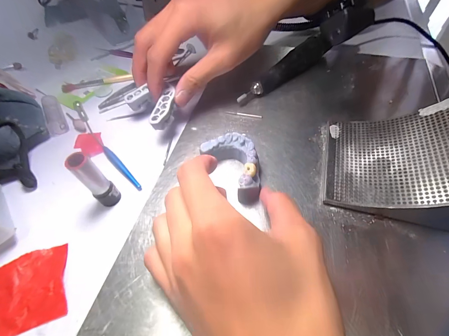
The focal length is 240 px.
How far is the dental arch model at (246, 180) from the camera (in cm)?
22.0
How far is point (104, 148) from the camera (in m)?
0.261
